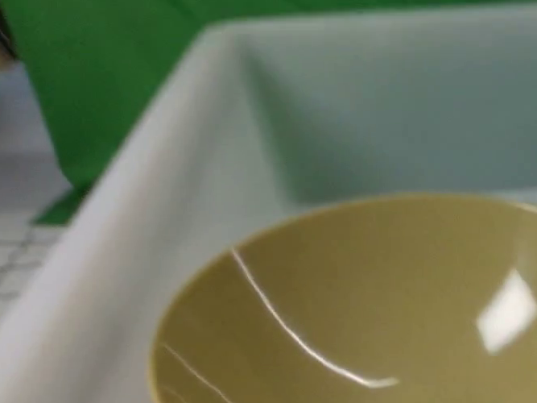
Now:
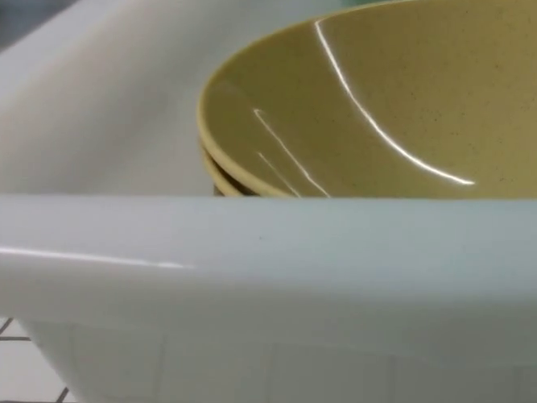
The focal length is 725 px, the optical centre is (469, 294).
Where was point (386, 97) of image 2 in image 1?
[308, 308]
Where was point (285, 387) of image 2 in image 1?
out of view
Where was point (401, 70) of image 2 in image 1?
[321, 282]
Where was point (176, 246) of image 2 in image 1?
out of view
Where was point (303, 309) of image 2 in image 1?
out of view
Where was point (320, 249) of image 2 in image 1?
out of view
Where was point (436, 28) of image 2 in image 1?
[350, 240]
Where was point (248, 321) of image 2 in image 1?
out of view
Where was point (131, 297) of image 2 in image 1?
out of view
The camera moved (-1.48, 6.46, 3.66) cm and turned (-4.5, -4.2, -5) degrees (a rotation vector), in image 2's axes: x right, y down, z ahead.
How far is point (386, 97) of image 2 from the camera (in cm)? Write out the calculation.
Match in image 1: (308, 308)
Lens distortion: small
With the camera's turn undone = (308, 308) rotated by (4.5, 4.2, 5) degrees = (365, 240)
Parallax in y = 240 - 97 = 143 px
Pixels from centre = 240 - 294 = -54 px
Depth = (focal length * move down - pixels from centre * move ahead) / parallax = (725 * 6.46 - (-54) * 3.66) / 143 = (4683.5 - (-197.64)) / 143 = 4881.14 / 143 = 34.1 cm
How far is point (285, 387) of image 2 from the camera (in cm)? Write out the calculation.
Match in image 1: out of view, so can't triangulate
Depth ≈ 18.6 cm
